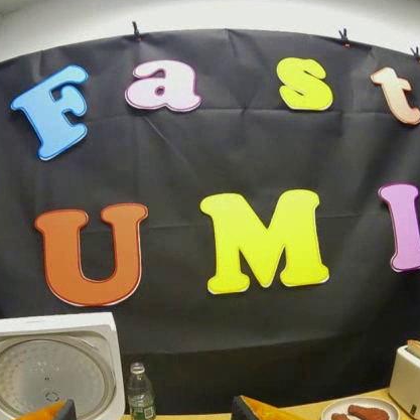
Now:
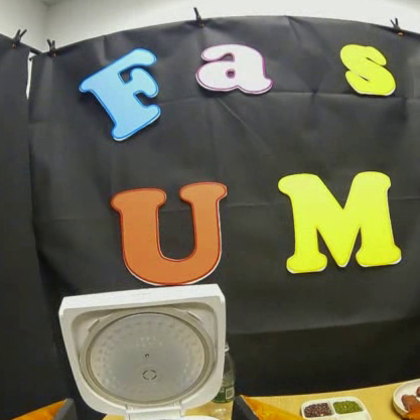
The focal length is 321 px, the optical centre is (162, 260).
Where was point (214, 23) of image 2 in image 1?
[150, 38]
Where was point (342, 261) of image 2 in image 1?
[266, 281]
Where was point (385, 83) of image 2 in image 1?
[321, 97]
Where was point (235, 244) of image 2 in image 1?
[155, 265]
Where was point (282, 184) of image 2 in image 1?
[204, 205]
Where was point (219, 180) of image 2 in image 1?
[140, 201]
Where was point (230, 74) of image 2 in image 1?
[159, 91]
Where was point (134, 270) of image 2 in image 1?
[56, 290]
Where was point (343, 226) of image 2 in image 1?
[267, 245]
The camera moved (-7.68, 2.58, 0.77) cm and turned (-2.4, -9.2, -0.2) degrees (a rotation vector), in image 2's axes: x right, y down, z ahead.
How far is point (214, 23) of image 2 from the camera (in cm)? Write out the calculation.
In image 1: (150, 38)
Lens distortion: too large to triangulate
Estimated depth ~ 77.0 cm
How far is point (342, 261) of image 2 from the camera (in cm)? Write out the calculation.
In image 1: (266, 281)
Lens distortion: too large to triangulate
Estimated depth ~ 75.6 cm
